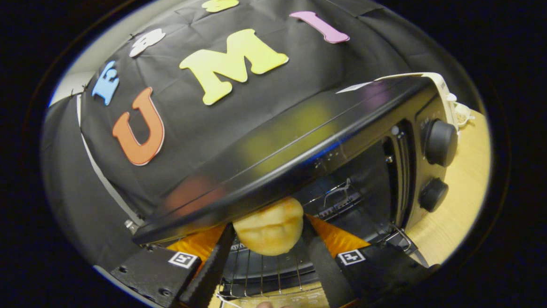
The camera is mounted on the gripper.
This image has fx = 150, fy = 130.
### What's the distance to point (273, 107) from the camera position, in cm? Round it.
I'd estimate 45 centimetres.

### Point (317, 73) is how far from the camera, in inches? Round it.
17 inches or so.

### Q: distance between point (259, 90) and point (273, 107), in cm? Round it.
approx 8 centimetres

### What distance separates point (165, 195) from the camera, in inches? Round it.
I'd estimate 19 inches.

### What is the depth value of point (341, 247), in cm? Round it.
Roughly 7 centimetres.

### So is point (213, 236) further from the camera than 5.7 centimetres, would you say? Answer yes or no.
yes

